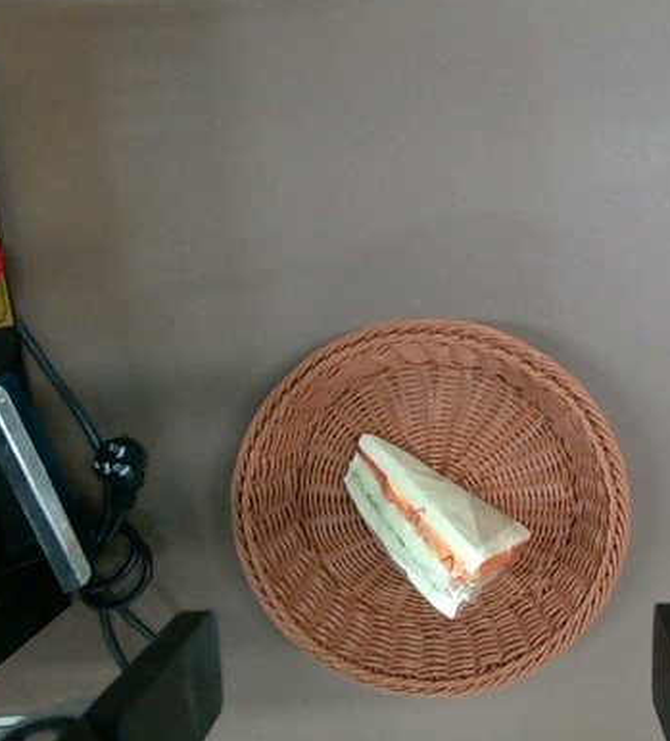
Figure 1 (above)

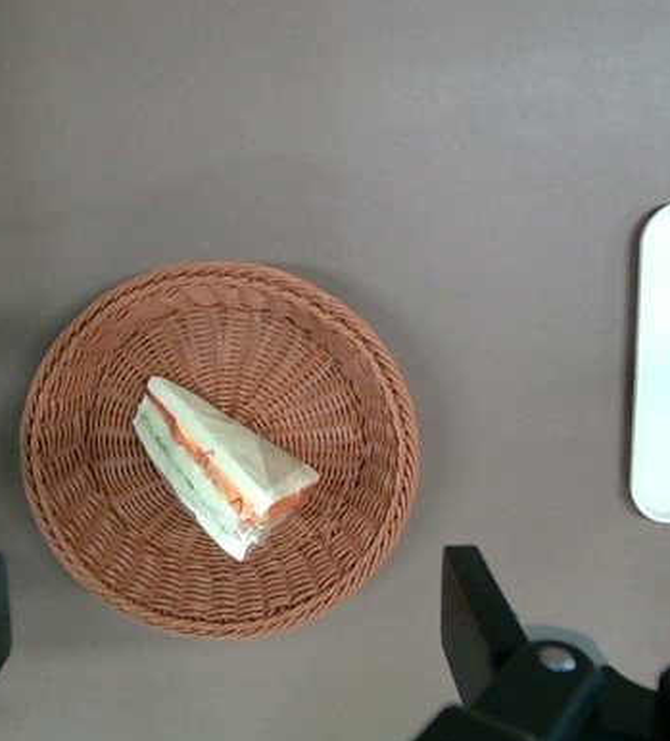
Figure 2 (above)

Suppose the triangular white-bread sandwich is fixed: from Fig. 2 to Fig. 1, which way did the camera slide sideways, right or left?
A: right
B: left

B

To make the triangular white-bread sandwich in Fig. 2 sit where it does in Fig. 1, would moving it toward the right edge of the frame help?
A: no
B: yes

B

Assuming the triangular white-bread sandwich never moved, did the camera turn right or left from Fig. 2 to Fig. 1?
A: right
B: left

B

